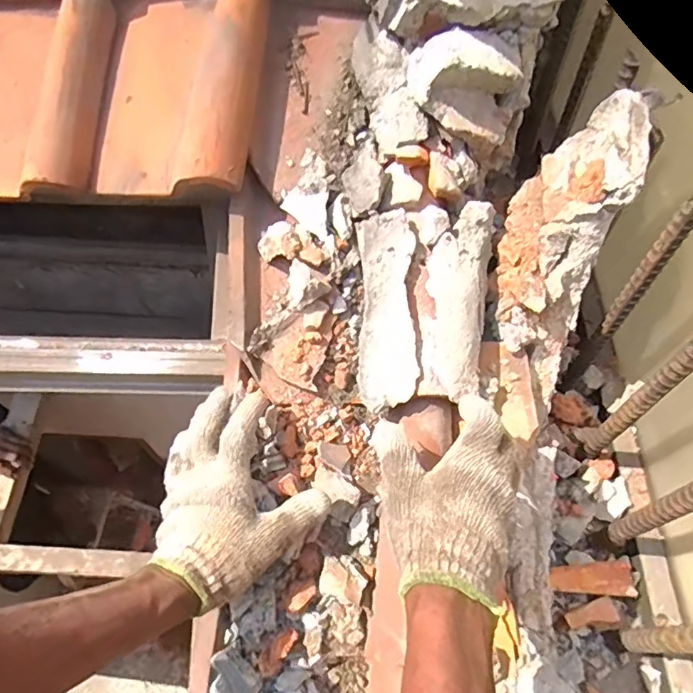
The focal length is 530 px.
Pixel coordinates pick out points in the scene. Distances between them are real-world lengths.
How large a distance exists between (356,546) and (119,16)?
0.62 meters

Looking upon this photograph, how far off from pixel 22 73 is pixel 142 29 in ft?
0.47

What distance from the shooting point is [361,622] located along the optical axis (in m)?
0.47

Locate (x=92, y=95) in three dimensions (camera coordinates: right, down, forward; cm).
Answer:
(-27.3, -26.9, 56.7)

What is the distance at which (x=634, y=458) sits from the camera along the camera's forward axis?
66.3cm

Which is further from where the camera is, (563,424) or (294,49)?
(563,424)

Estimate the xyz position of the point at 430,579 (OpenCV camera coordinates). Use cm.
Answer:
(5.3, 14.7, 33.2)

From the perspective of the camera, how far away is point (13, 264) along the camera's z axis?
1171mm

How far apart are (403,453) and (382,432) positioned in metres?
0.04

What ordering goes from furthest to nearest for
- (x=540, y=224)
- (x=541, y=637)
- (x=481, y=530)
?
(x=540, y=224)
(x=541, y=637)
(x=481, y=530)

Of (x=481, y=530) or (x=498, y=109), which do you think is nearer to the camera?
(x=481, y=530)

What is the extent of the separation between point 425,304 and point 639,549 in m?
0.40

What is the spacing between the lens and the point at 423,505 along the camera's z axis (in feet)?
1.19

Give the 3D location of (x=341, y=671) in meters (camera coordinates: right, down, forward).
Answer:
(-0.005, 0.294, 0.477)

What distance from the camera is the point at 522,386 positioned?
532mm

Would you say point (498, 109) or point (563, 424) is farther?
point (563, 424)

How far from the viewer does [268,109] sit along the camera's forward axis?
1.817ft

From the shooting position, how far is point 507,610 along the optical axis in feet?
1.64

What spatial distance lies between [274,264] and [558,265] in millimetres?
284

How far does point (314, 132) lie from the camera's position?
1.860ft

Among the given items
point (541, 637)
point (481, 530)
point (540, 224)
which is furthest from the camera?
point (540, 224)

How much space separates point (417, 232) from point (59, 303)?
1.19 m

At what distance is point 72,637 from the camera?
317mm
